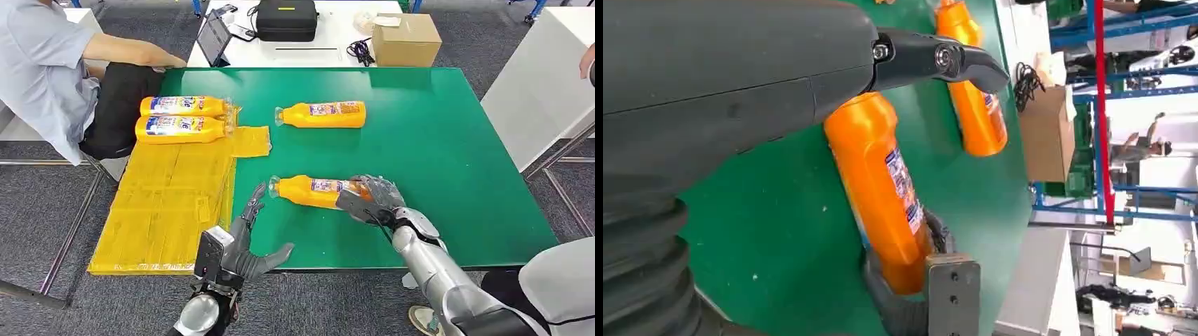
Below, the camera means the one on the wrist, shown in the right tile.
How far away does the orange bottle seen at 884,183 sit from the point where this was shot in centimeters? No need to be exact. Return JSON.
Answer:
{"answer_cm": 35}
dist the orange bottle seen at 884,183 to point 839,177 in centimeters? No need to be exact. Return JSON.
Answer:
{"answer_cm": 7}
Compare point 865,333 with point 886,117: which one is closer to the camera? Return JSON.
Answer:
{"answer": "point 886,117"}
how far is point 906,255 from point 865,333 in real life
(Unit: centimeters) No need to be exact. Return JSON.
Answer:
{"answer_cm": 14}
Seen from the camera, which is farther off, point 873,109 or point 839,177? Return JSON.
Answer:
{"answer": "point 839,177"}
Can you tell how far point 911,234 is from the camera in centimeters? No need to be exact. Return JSON.
Answer:
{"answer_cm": 38}
